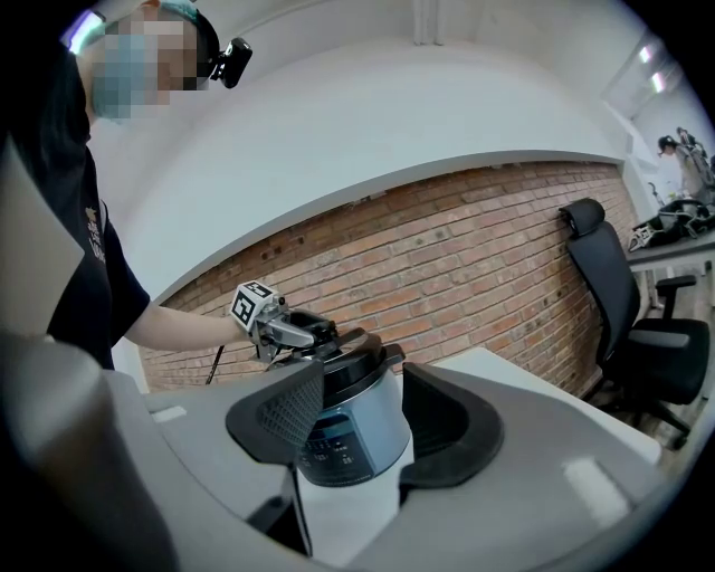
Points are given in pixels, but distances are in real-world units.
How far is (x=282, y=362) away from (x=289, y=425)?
0.257 metres

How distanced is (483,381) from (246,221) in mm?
784

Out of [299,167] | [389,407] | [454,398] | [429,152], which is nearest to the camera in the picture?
[454,398]

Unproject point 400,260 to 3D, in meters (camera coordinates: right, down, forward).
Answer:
(0.155, -0.083, 0.614)

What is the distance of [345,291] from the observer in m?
0.637

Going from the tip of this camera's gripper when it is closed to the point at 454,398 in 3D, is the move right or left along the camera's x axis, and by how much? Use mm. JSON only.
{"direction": "right", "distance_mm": 48}

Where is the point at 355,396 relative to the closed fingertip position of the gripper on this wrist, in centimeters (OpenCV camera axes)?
(0.3, 9.7, 9.4)

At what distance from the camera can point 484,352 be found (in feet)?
1.571

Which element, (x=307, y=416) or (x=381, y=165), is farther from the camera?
(x=381, y=165)

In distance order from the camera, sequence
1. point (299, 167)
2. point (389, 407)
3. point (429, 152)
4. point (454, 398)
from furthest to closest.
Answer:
point (299, 167) → point (429, 152) → point (389, 407) → point (454, 398)

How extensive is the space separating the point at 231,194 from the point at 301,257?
45.5 cm

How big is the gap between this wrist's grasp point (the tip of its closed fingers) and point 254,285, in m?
0.308

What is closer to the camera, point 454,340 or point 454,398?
point 454,398

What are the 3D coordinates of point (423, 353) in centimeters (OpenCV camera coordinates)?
(23.9, 25.9, 57.1)

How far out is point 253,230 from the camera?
0.579 metres

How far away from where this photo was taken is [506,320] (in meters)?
0.527

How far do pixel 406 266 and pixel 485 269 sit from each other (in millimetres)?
314

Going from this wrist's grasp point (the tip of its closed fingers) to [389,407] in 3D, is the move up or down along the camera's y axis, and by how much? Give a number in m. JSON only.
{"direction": "down", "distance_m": 0.142}

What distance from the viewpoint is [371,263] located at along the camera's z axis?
631mm

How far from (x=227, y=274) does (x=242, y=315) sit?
660 millimetres

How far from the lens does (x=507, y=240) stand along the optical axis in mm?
548

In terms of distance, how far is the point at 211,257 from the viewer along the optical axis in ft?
2.041

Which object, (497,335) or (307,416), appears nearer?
(307,416)

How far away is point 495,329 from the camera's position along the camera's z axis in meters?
0.532

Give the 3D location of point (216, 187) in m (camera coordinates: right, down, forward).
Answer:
(-0.730, -0.492, 0.641)

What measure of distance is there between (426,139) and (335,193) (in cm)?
40.7

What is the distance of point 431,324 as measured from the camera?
1.890ft
